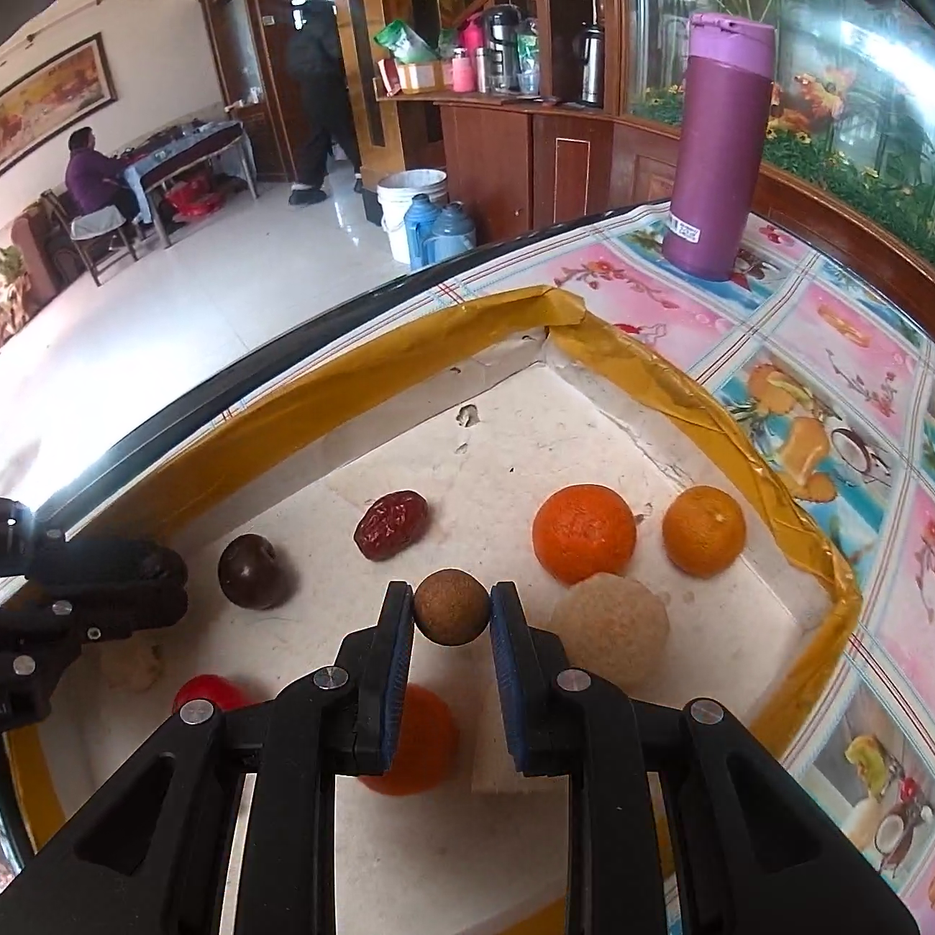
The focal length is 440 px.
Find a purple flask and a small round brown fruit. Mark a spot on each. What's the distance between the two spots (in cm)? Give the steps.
Purple flask: pixel (710, 190), depth ~ 21.8 cm
Small round brown fruit: pixel (451, 602), depth ~ 10.9 cm
Difference in the image plane ~ 29.7 cm
Depth difference = 21.8 - 10.9 = 10.9 cm
Total distance = sqrt(difference in the image plane**2 + depth difference**2) = sqrt(29.7**2 + 10.9**2) = 31.6 cm
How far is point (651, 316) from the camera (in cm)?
24.1
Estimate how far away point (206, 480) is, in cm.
15.1
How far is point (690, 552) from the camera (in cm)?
13.4
